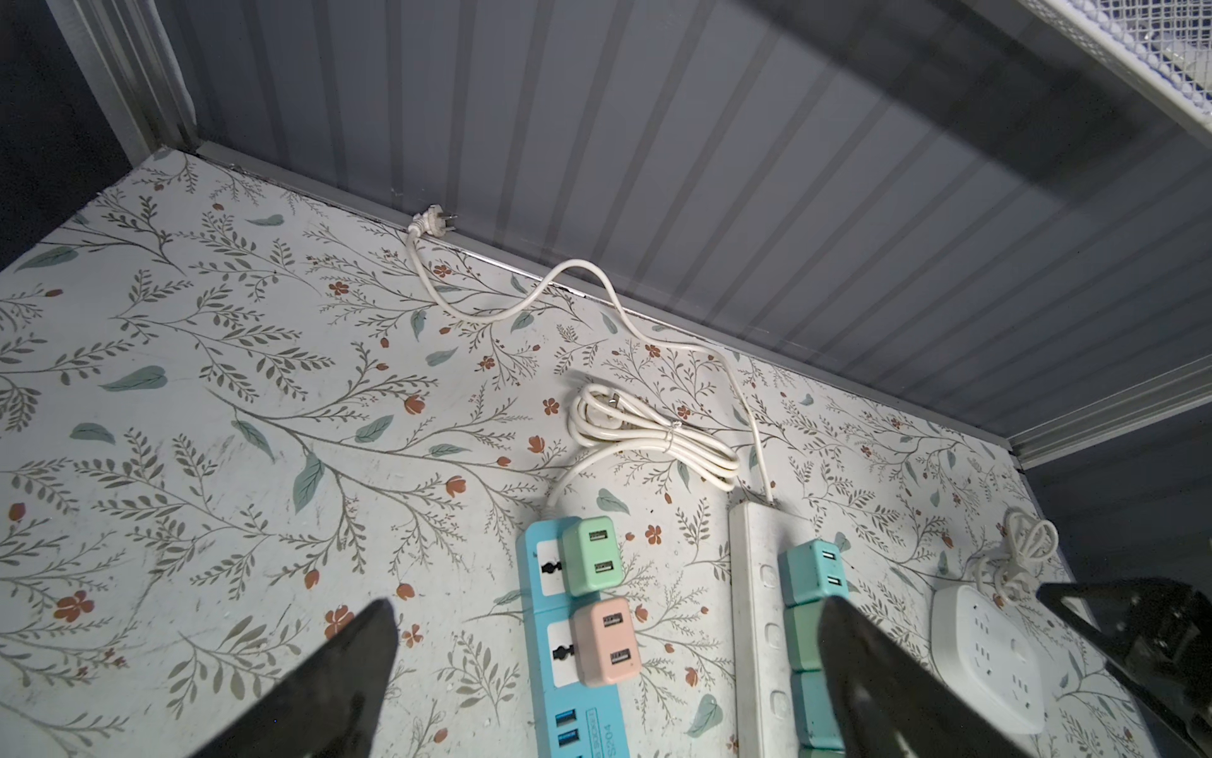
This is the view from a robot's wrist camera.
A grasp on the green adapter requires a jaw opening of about 41mm.
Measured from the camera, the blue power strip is 266mm away.
